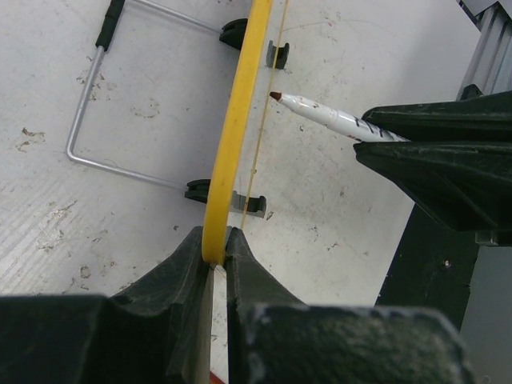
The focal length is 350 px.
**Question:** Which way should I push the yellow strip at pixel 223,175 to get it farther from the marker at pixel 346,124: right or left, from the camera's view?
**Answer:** Left

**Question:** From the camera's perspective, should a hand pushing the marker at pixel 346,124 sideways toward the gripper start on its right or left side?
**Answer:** Right

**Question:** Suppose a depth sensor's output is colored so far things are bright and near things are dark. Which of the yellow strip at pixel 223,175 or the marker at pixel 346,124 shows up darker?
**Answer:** The yellow strip

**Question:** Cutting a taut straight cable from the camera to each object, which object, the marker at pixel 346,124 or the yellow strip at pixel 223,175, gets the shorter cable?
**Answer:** The yellow strip

